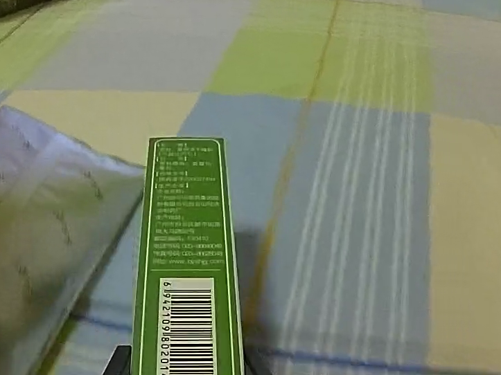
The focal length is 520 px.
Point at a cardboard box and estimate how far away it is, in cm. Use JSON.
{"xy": [186, 373], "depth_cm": 11.5}
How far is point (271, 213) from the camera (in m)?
0.246
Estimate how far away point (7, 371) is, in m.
0.187
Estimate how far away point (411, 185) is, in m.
0.246
